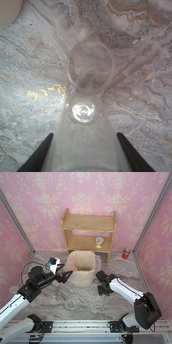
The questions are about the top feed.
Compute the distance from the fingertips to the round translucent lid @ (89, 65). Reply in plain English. Looks like 0.087m.
